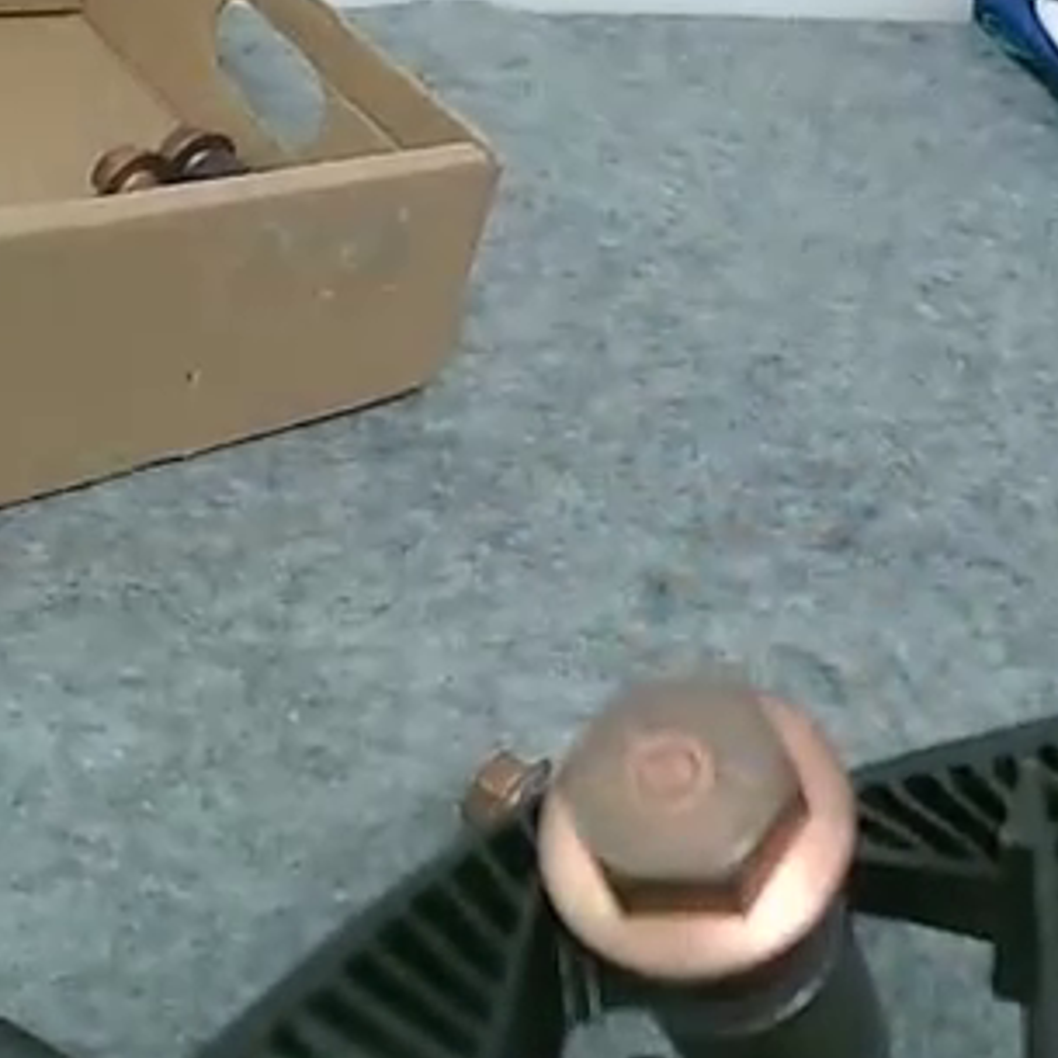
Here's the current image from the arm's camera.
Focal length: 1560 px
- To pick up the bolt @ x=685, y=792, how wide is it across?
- 1.5 cm.
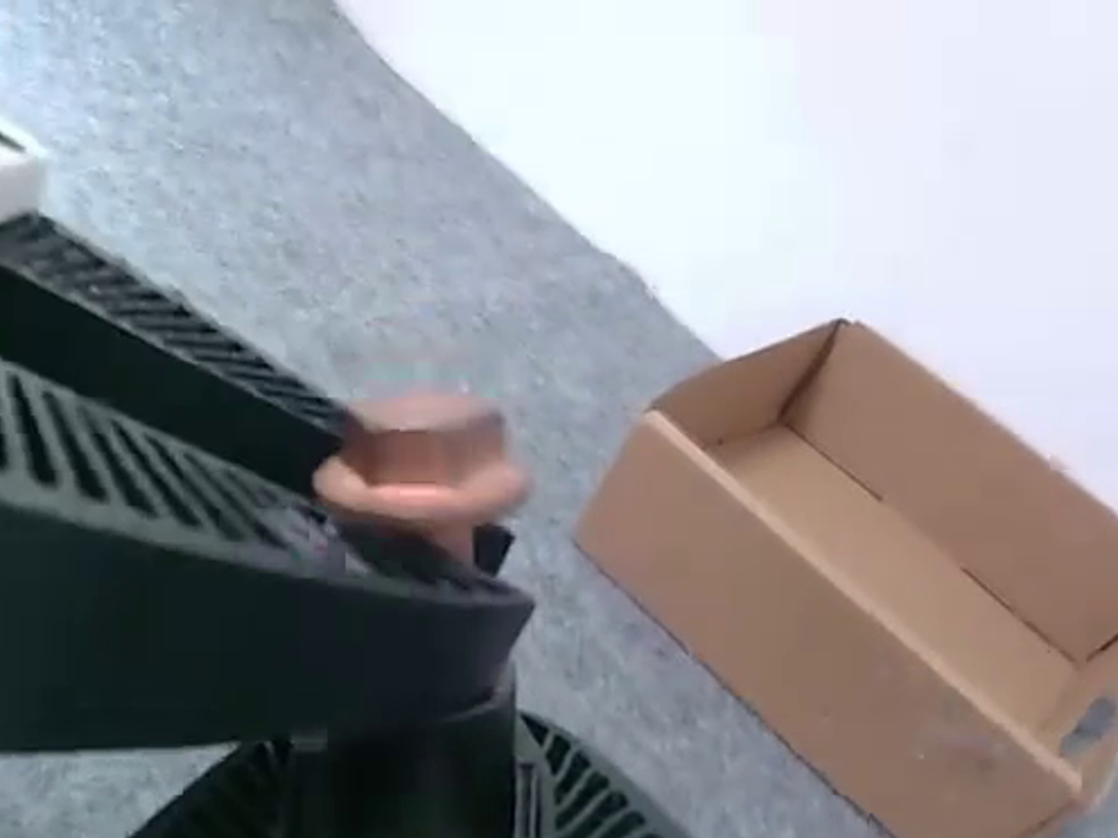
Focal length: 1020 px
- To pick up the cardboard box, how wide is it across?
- 19.6 cm.
